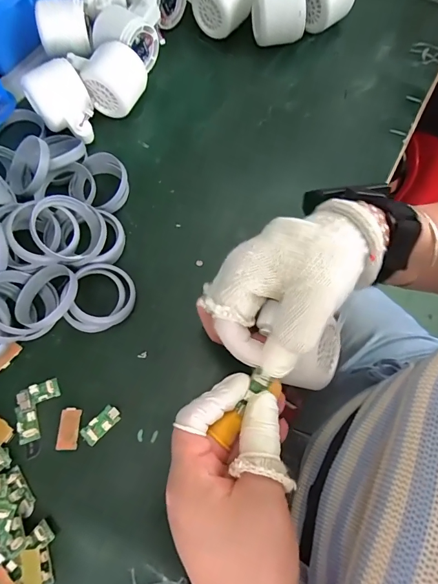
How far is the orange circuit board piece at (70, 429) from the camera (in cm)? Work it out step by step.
Opposite edges: (71, 407), (65, 451)
Real size ≈ 3.5 cm
Size in the image = √((71 − 65)² + (451 − 407)²) = 44 px
Focal length ≈ 380 px
Depth = focal length × real size / size in the image = 380 × 3.5 / 44 = 30.2 cm
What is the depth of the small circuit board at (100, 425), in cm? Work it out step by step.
Opposite edges: (84, 440), (118, 408)
Real size ≈ 3.8 cm
Size in the image = √((118 − 84)² + (440 − 408)²) = 47 px
Depth = focal length × real size / size in the image = 380 × 3.8 / 47 = 30.7 cm
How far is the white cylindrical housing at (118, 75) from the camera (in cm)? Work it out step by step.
Opposite edges: (137, 54), (95, 109)
Real size ≈ 7.3 cm
Size in the image = √((137 − 95)² + (109 − 54)²) = 69 px
Depth = focal length × real size / size in the image = 380 × 7.3 / 69 = 40.2 cm
